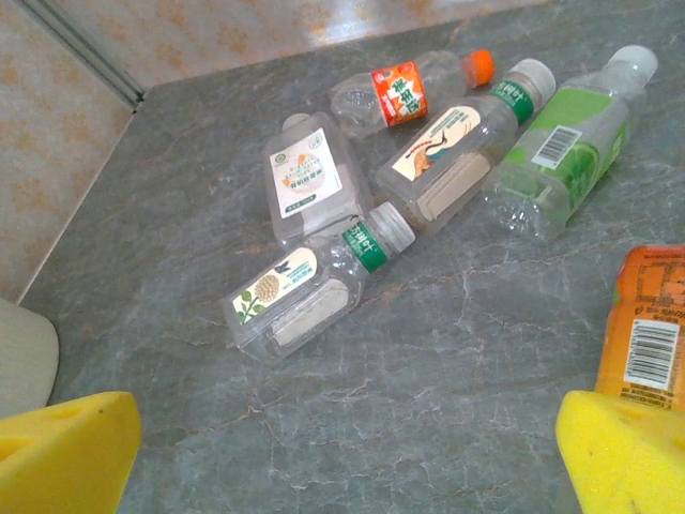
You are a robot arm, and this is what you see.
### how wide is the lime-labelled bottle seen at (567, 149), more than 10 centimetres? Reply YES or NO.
NO

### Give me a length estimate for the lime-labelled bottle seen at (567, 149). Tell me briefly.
Somewhere around 16.5 centimetres.

